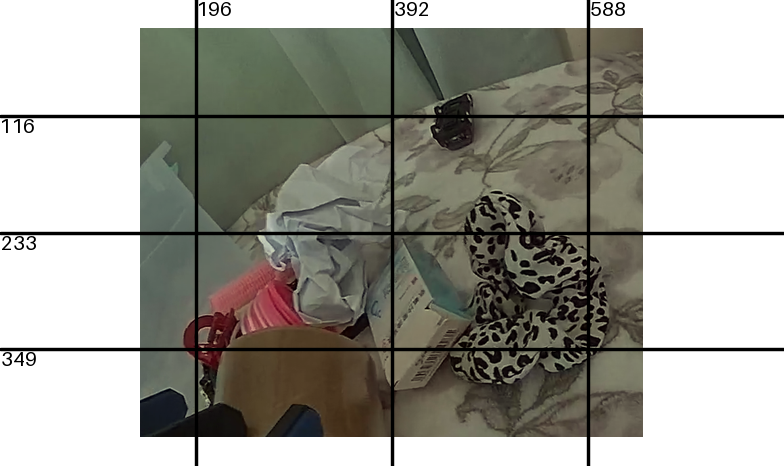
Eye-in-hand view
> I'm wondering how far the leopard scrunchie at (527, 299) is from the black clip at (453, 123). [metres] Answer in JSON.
{"result_m": 0.196}
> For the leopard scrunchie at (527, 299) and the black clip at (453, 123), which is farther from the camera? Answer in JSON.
{"result": "black clip"}
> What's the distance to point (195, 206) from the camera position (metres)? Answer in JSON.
{"result_m": 0.361}
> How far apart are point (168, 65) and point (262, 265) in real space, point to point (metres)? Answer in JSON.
{"result_m": 0.248}
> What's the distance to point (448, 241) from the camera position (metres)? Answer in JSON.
{"result_m": 0.269}
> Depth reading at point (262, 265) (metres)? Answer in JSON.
{"result_m": 0.323}
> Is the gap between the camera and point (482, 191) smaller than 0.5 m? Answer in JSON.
{"result": true}
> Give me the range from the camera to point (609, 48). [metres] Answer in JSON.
{"result_m": 0.345}
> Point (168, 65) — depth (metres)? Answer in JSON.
{"result_m": 0.367}
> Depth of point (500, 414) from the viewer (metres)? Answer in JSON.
{"result_m": 0.167}
